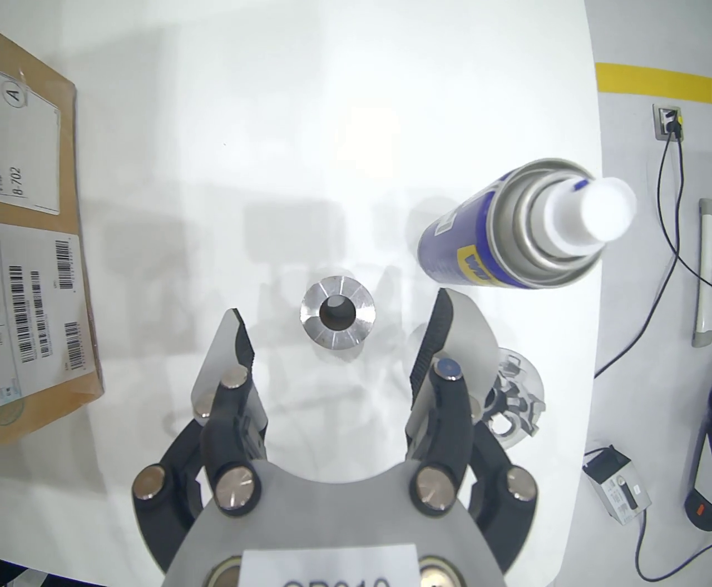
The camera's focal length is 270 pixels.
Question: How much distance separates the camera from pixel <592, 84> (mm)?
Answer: 160 mm.

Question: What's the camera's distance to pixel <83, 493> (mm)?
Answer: About 213 mm.

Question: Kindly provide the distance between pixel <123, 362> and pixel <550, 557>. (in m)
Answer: It comes to 0.376 m.

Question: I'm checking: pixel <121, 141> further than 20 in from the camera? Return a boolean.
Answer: False

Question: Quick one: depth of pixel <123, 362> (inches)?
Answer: Somewhere near 7.8 in.

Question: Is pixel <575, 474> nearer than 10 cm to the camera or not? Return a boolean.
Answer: False

